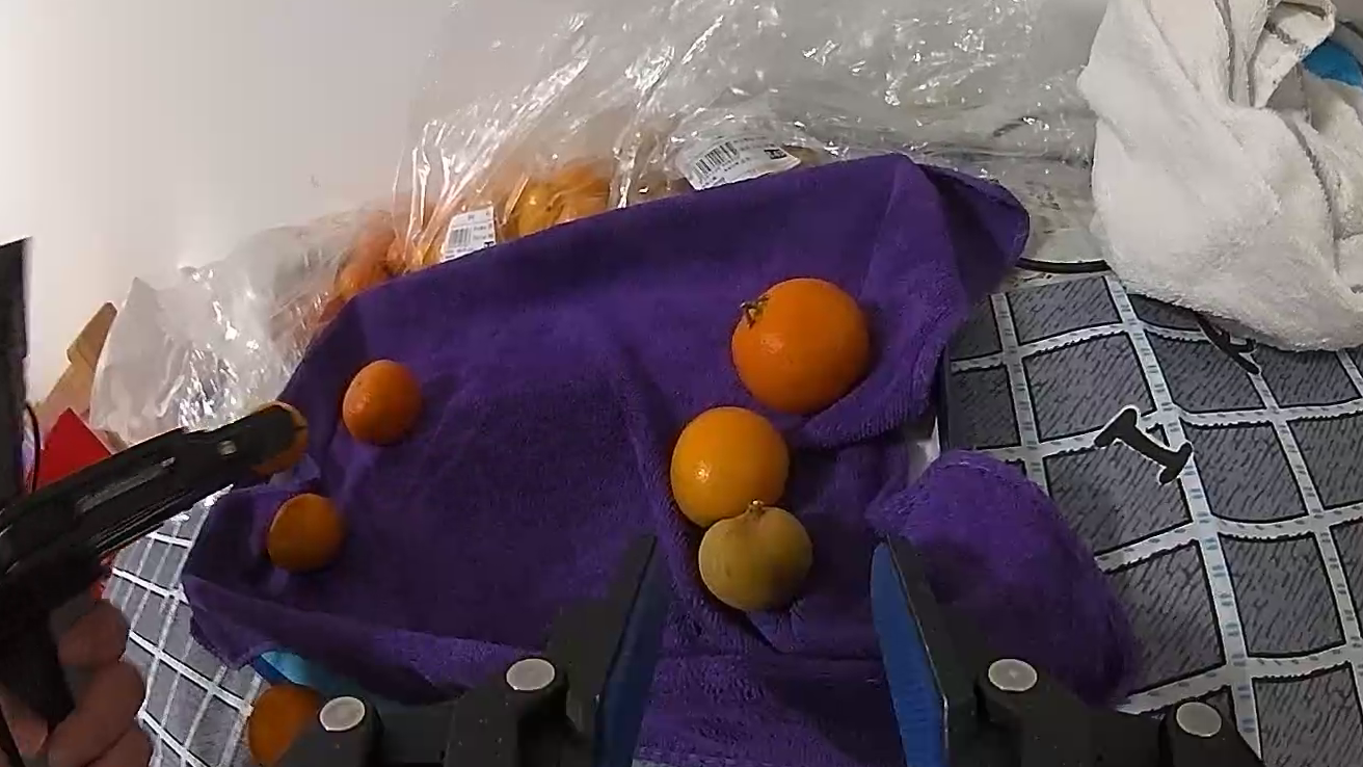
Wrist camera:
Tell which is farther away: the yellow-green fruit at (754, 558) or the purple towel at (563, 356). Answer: the purple towel
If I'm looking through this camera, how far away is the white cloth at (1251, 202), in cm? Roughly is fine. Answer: It's roughly 14 cm from the lens.
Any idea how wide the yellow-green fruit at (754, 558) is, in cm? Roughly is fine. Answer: Around 3 cm across.
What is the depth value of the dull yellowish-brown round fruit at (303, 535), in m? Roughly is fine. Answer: It's roughly 0.21 m from the lens.
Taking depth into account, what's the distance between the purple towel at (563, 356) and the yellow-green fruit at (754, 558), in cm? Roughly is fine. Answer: About 16 cm apart.
